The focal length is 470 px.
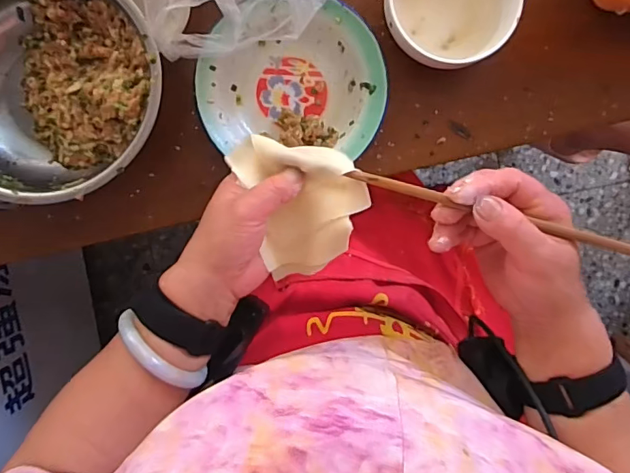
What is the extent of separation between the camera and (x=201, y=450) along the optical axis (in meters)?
0.25

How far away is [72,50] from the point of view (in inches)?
15.91

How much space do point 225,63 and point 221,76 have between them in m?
0.01

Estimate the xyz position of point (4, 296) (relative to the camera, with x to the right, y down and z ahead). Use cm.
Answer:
(-43.8, 8.3, 65.7)

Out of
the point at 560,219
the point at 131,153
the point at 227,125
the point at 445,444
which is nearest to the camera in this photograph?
the point at 445,444

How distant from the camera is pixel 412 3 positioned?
0.43 m

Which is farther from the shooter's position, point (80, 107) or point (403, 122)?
point (403, 122)

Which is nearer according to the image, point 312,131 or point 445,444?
point 445,444

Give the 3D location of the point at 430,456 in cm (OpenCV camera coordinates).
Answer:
(5.8, 11.0, 25.0)

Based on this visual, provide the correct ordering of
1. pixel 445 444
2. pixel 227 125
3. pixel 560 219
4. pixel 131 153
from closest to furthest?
1. pixel 445 444
2. pixel 560 219
3. pixel 131 153
4. pixel 227 125

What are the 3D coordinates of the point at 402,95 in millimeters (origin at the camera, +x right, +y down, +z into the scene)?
(85, -139, 456)

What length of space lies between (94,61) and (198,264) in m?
0.24

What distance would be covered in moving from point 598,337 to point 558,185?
87.6cm

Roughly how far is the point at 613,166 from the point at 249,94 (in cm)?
100.8

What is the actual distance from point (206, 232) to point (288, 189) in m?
0.06

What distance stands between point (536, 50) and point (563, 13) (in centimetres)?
4.5

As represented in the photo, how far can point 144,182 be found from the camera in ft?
1.48

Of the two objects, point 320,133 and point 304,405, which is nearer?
point 304,405

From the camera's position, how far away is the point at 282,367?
11.61 inches

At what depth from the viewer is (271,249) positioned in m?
0.36

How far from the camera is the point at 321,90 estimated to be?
446mm

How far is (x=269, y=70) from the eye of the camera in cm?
44.4

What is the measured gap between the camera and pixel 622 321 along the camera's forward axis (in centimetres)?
117.3
